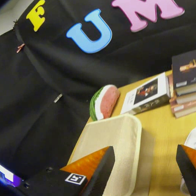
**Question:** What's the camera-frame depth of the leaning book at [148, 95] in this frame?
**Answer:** around 20.5 in

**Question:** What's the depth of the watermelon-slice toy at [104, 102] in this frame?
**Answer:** around 27.3 in

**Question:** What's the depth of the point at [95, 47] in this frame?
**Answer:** around 33.8 in

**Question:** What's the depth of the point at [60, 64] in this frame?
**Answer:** around 41.5 in

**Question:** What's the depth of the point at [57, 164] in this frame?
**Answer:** around 35.9 in

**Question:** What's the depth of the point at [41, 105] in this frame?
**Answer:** around 43.7 in

